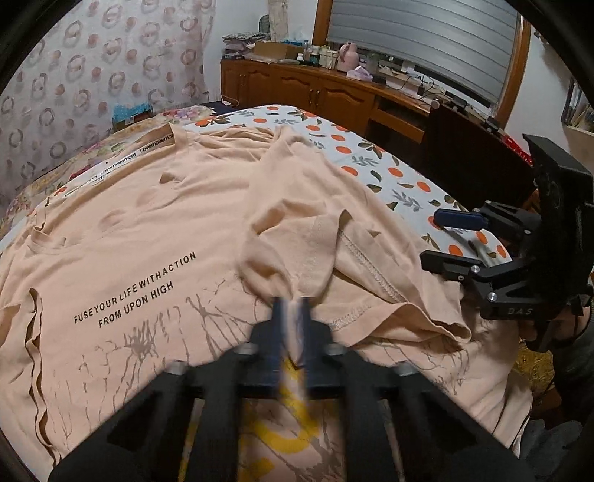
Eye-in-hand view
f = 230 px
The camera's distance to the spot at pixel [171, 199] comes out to 0.178 m.
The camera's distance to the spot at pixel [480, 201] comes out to 0.557 m.
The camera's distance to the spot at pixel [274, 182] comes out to 0.199 m.
